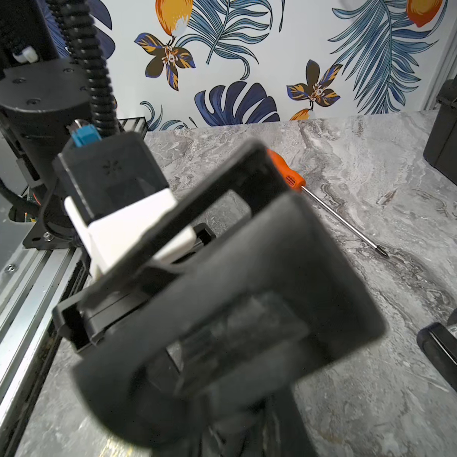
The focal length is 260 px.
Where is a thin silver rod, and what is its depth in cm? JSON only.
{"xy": [381, 251], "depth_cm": 31.4}
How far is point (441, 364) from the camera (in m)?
0.214
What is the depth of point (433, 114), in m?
0.598
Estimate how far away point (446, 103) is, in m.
0.379
